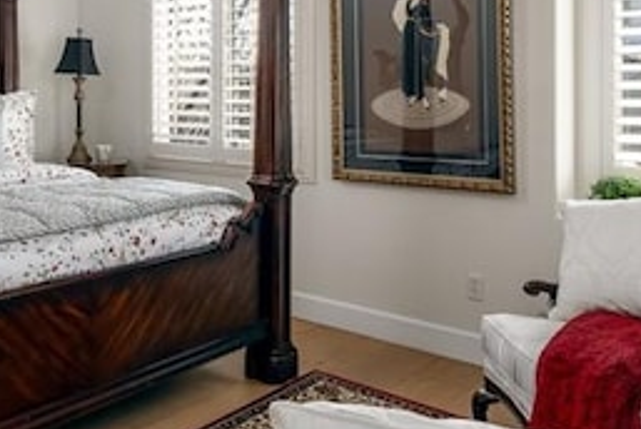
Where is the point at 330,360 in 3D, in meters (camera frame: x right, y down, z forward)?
(0.01, 0.67, 3.68)

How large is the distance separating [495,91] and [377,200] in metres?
0.82

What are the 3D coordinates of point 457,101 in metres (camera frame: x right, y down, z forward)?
(0.63, -0.57, 3.66)

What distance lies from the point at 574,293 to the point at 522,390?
379 millimetres

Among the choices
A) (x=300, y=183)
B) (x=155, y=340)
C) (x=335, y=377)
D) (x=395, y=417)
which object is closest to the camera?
(x=395, y=417)

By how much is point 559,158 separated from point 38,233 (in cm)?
229

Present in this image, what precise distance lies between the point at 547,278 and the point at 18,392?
7.63ft

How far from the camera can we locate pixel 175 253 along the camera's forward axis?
114 inches

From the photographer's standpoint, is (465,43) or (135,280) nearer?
(135,280)

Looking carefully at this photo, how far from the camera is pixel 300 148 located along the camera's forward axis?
4160 millimetres

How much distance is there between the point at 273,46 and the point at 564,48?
4.28ft

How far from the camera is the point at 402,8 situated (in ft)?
12.2

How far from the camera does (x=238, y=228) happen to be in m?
3.18

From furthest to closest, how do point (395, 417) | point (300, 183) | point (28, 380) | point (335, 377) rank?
point (300, 183) → point (335, 377) → point (28, 380) → point (395, 417)

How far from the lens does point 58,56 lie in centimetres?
488

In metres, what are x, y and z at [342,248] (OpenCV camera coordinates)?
(0.09, 0.16, 4.09)

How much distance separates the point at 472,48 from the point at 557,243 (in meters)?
0.95

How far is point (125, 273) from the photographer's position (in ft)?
8.75

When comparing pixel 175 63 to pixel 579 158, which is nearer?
pixel 579 158

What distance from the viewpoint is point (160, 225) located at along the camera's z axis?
2.84 metres

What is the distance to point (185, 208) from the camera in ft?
9.87

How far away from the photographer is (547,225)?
3.54 m

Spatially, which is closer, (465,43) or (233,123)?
(465,43)
